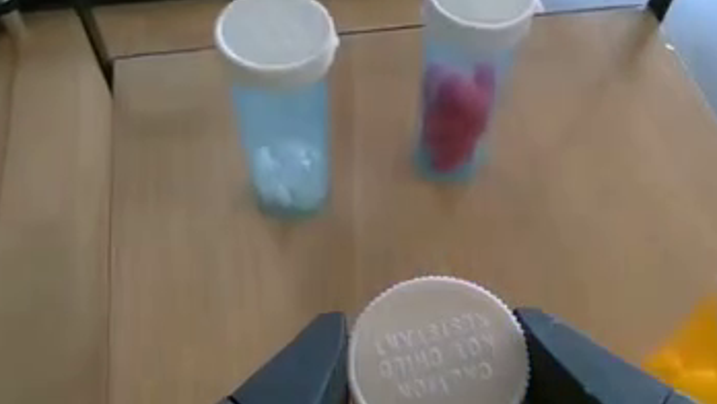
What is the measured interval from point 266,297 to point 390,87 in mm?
82

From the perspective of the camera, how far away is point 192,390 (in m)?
0.162

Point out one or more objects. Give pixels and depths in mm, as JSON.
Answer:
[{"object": "orange bottle", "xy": [437, 365], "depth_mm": 92}, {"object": "pinkish-red bottle", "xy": [468, 69], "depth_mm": 163}, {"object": "pale blue bottle", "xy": [283, 112], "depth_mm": 154}]

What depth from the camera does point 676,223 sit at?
18.9 centimetres

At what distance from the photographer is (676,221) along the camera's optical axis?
18.9 cm

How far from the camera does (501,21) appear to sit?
0.151 meters

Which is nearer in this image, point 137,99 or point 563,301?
point 563,301

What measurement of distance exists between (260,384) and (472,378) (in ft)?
0.102

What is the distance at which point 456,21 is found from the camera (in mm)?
153

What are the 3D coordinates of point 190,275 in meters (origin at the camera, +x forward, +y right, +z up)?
(0.179, -0.045, -0.020)

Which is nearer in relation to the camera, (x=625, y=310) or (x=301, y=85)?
(x=301, y=85)

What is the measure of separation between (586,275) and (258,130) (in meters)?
0.095

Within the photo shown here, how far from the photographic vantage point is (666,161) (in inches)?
7.96

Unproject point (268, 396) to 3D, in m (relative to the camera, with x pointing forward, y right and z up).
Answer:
(0.073, -0.010, -0.022)

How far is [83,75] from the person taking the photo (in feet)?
1.374

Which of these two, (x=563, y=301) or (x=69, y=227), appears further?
(x=69, y=227)

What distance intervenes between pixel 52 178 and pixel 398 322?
329 millimetres

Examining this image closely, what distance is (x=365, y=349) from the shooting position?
9.4cm
